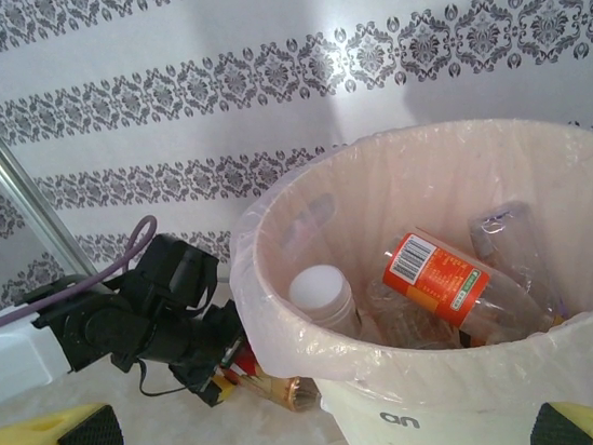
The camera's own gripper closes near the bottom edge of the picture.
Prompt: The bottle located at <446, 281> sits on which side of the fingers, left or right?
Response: Easy: right.

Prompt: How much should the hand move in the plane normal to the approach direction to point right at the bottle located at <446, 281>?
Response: You'd move 3.8 in right and 3.4 in down.

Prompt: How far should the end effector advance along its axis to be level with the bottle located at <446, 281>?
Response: Something like 9.0 in.

